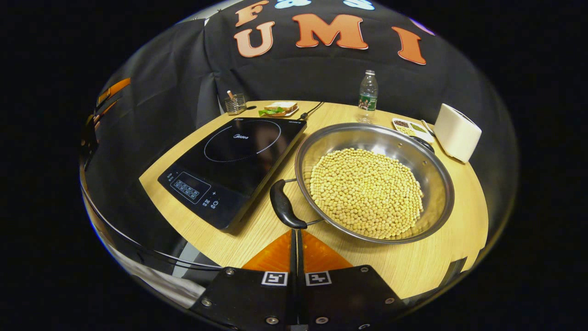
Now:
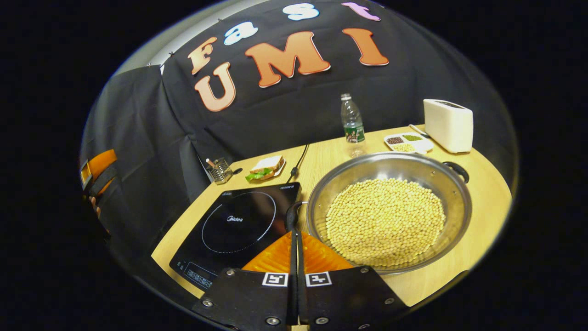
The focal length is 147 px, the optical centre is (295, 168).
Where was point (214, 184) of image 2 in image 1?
[226, 115]
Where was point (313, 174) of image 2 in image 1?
[319, 123]
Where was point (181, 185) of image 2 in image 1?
[192, 114]
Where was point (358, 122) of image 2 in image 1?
[373, 95]
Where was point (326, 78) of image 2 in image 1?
[360, 56]
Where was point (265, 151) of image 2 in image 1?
[282, 98]
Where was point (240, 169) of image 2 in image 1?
[255, 106]
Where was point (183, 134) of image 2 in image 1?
[209, 71]
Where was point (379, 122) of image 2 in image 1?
[393, 106]
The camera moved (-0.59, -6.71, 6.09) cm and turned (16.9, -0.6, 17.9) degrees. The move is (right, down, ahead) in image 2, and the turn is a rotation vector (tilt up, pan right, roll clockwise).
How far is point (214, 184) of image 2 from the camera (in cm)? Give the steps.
Match in image 1: (226, 115)
Lens distortion: too large to triangulate
Estimated depth ~ 61.9 cm
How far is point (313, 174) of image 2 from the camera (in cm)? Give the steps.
Match in image 1: (319, 123)
Lens distortion: too large to triangulate
Estimated depth ~ 45.0 cm
